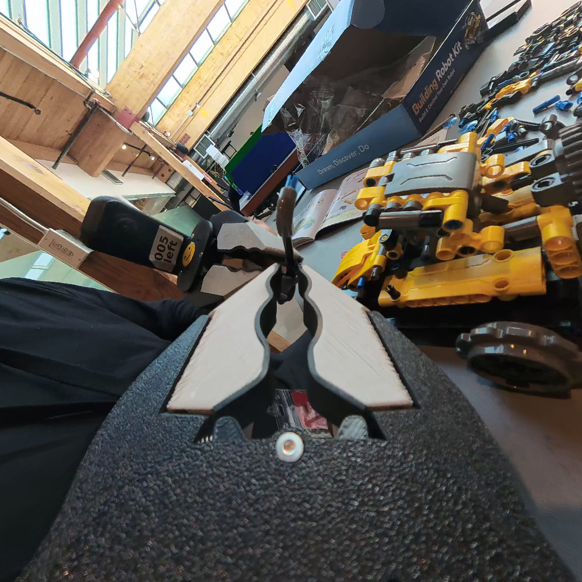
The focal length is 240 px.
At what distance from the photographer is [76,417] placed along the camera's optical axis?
0.206 m

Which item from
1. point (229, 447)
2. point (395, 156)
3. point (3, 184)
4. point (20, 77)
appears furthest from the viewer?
point (20, 77)

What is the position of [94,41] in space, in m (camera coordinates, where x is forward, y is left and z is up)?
(3.621, 2.911, 3.702)

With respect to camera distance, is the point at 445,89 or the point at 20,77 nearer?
the point at 445,89

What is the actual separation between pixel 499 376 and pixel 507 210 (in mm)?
73

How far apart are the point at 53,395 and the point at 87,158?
5896mm

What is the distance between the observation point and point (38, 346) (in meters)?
0.233

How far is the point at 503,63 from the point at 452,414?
45.9 cm

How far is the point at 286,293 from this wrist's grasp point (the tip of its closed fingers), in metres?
0.020

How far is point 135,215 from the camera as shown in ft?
0.682

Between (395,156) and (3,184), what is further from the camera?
(3,184)

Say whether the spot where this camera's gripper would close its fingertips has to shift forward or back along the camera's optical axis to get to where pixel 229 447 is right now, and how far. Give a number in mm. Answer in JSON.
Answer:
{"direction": "back", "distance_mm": 101}

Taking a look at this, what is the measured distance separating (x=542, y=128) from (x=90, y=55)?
242.18 inches

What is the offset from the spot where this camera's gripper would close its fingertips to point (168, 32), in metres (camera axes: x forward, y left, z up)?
(3.837, 1.993, 4.208)

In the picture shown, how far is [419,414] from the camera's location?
0.204ft

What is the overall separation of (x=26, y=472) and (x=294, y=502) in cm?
23.1

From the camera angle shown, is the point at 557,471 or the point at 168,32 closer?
the point at 557,471

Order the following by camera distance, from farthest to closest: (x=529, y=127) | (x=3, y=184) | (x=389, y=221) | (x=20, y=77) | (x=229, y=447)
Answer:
(x=20, y=77) > (x=3, y=184) > (x=529, y=127) > (x=389, y=221) > (x=229, y=447)

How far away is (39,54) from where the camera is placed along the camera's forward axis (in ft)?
8.663

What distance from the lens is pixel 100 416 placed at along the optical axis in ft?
0.705

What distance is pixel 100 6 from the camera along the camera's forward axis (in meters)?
4.079

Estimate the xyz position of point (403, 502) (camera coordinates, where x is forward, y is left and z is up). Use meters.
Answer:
(0.044, -0.020, -0.038)

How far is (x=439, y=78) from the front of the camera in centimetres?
34.1

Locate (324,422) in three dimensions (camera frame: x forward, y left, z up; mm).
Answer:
(181, -25, -97)

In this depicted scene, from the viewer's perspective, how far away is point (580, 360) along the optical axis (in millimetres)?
84

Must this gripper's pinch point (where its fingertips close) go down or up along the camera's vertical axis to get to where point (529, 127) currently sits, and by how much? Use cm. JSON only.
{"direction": "up", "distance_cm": 12.0}

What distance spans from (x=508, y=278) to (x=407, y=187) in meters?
0.056
